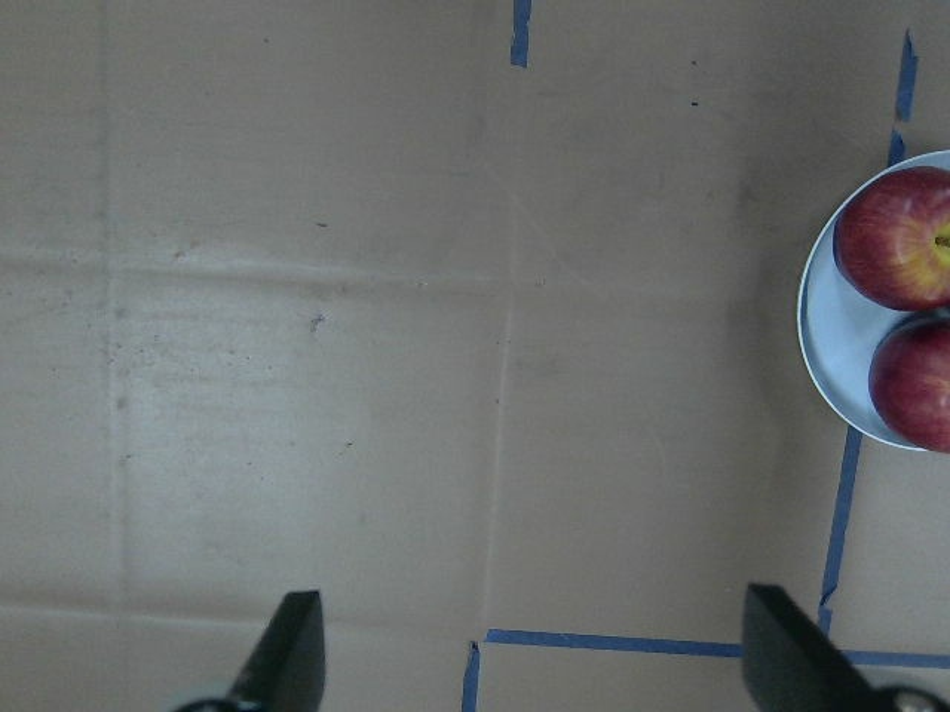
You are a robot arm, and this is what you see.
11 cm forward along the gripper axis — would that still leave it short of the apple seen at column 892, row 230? yes
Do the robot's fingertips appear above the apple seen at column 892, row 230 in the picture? No.
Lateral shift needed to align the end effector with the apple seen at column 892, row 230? Close to 202 mm to the right.
